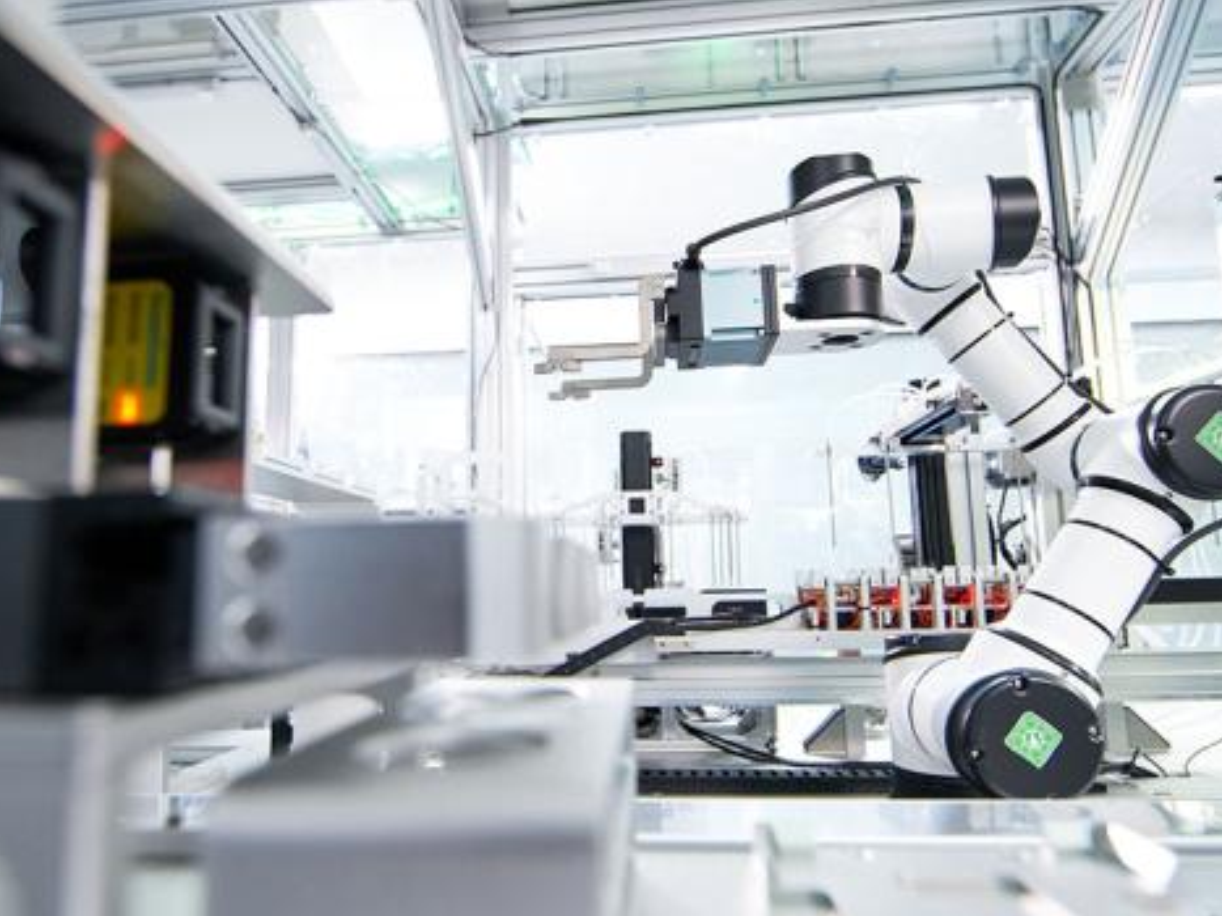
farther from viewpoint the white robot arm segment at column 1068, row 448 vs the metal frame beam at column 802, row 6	the metal frame beam
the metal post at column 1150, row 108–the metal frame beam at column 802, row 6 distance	420 mm
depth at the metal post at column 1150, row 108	1062 mm
